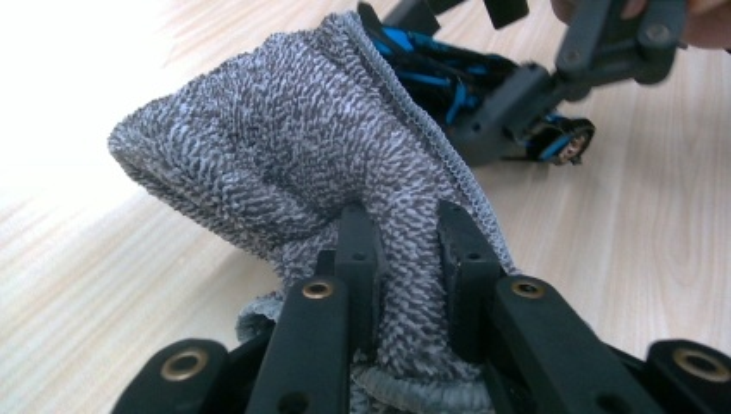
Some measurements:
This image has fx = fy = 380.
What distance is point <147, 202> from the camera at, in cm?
18.8 cm
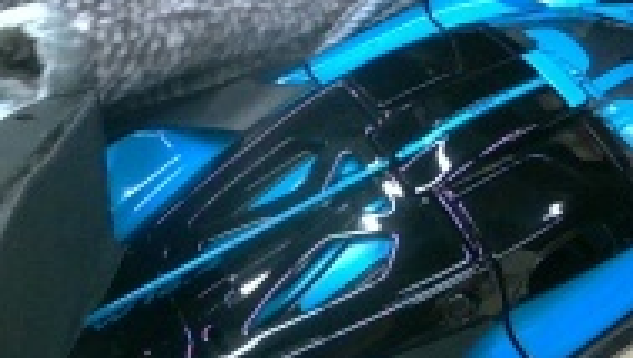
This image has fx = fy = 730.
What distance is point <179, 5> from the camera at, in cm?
10.8 cm
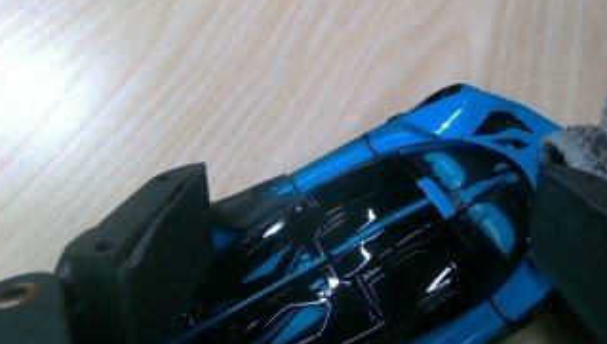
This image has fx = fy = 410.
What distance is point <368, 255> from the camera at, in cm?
9.4 cm
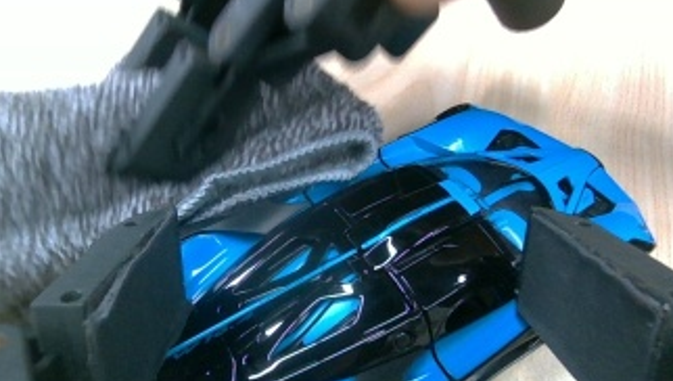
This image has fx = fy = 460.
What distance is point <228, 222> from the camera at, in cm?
10.1 cm
